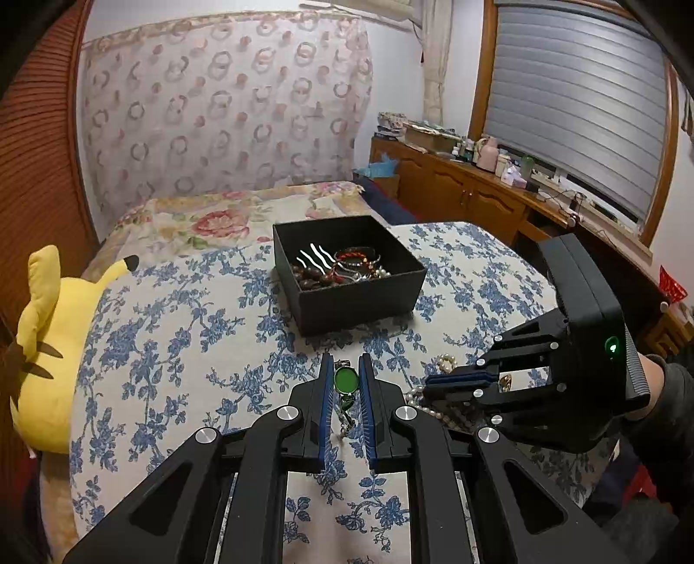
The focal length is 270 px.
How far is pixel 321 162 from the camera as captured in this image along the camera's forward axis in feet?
6.63

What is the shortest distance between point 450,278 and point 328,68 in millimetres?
2101

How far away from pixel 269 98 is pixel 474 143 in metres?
1.54

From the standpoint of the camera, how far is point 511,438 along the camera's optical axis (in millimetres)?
125

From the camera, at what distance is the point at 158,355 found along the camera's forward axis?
20.6cm

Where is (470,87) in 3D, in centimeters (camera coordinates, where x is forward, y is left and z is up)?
(143.1, -95.9, 160.7)

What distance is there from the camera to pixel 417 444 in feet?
0.21

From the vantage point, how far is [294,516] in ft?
0.42

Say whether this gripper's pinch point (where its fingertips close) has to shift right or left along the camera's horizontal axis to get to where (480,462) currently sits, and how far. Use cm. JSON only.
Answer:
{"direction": "right", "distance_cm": 3.7}

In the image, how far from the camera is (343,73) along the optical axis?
157.0cm

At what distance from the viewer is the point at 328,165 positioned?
6.734 feet

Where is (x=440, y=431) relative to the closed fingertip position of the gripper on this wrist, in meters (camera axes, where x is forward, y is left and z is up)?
(-0.062, -0.028, -0.005)

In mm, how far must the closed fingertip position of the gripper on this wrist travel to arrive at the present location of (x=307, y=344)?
118

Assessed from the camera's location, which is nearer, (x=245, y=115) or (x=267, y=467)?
(x=267, y=467)

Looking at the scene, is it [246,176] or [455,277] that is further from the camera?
[246,176]

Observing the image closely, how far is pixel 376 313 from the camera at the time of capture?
265mm

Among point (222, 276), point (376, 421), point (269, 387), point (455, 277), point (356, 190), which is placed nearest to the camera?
point (376, 421)

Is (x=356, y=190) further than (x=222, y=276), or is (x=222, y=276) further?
(x=356, y=190)

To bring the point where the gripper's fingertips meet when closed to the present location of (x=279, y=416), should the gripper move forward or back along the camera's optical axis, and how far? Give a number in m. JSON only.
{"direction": "back", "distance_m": 0.055}

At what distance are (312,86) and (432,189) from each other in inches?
47.85

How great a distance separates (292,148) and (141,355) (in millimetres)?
2067

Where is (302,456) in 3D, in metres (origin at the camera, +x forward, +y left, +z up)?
(0.065, 0.012, -0.045)

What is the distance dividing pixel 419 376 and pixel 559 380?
0.405ft

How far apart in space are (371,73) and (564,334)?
2.39 m

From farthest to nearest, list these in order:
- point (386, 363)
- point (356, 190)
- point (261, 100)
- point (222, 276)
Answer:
point (261, 100)
point (356, 190)
point (222, 276)
point (386, 363)

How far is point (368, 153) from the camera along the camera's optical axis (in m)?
2.17

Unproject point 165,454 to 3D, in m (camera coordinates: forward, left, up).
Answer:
(0.140, 0.137, -0.120)
